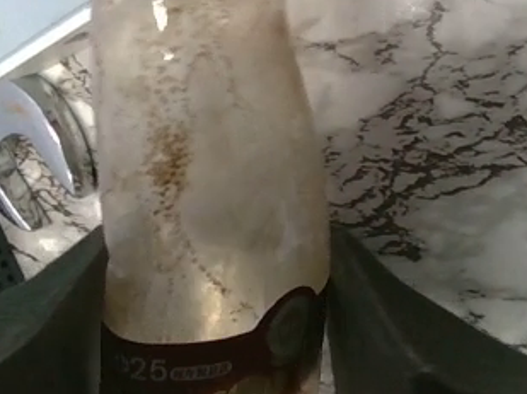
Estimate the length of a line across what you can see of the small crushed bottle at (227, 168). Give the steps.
True size: about 4.1 cm
Opposite edges: (99, 174), (322, 164)
Apparent size = sqrt((322 - 99)^2 + (174 - 164)^2) = 223 px
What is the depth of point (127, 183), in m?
0.112
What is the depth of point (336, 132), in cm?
14.3
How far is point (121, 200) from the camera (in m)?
0.114
